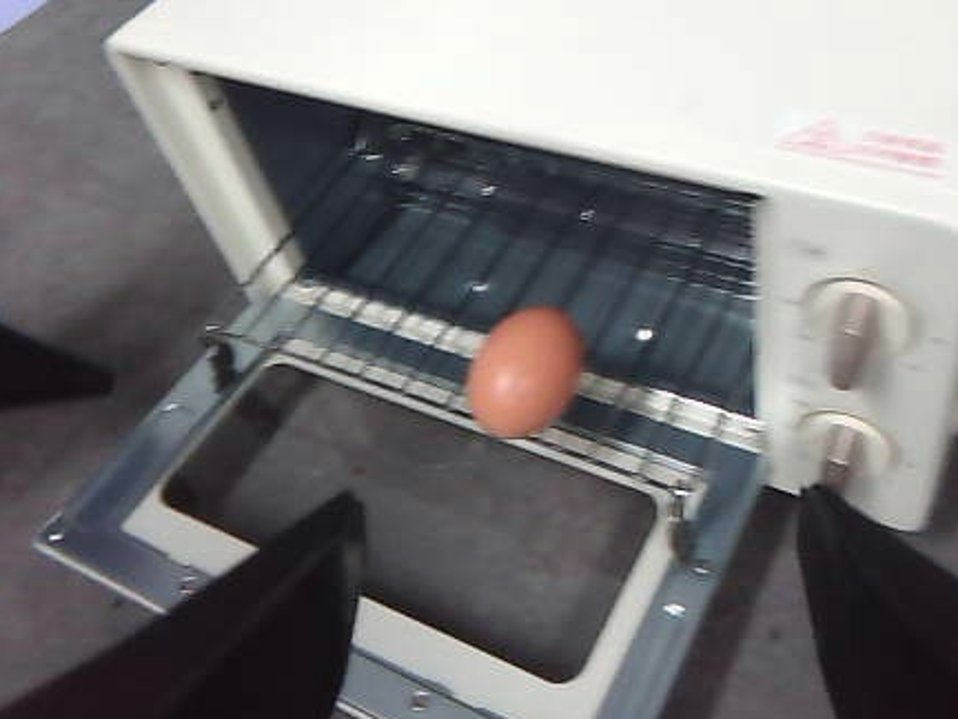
[INFO] the egg distance to camera: 16 inches.
